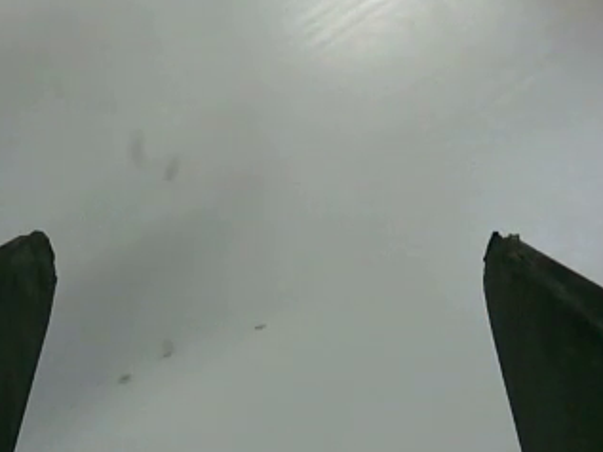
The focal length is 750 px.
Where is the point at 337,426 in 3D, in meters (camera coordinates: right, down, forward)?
(0.017, 0.092, 0.352)

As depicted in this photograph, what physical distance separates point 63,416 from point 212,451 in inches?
2.68

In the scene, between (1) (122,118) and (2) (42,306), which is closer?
(2) (42,306)

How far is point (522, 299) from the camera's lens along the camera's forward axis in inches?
4.98

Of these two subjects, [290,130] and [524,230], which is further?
[524,230]

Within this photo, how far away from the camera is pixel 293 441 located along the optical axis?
352mm

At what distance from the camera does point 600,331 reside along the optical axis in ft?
0.31

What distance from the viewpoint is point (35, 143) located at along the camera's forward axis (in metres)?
0.31

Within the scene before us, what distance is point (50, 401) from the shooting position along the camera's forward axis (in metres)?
0.34

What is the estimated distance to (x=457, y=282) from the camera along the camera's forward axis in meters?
0.34

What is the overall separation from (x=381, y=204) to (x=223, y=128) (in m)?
0.08

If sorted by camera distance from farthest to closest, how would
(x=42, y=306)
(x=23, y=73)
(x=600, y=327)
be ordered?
(x=23, y=73) > (x=42, y=306) > (x=600, y=327)

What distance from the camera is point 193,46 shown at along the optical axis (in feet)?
0.99

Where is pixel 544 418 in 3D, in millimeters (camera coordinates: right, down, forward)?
(38, 30, 118)

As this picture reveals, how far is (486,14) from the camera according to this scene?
1.020ft

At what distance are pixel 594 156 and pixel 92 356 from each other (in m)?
0.24

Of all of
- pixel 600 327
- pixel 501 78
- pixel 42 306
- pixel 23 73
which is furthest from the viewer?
pixel 501 78

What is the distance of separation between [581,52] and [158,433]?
0.25m

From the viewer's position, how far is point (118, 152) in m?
0.31

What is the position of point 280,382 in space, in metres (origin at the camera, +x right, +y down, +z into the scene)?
(-0.010, 0.070, 0.344)

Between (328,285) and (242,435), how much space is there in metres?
0.08

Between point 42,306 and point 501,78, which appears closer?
point 42,306

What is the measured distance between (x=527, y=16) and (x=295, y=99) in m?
0.11
